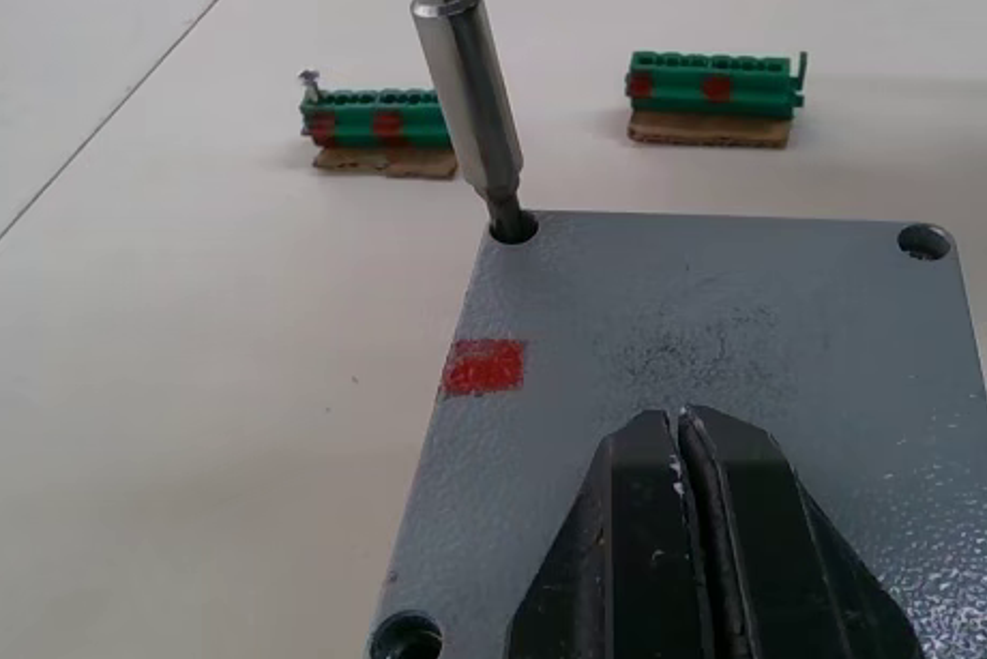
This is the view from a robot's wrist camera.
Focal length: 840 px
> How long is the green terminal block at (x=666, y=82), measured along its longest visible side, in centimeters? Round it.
It measures roughly 4 cm.
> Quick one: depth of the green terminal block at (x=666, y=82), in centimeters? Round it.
Its depth is about 21 cm.
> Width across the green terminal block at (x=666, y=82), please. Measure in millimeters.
Around 14 mm across.
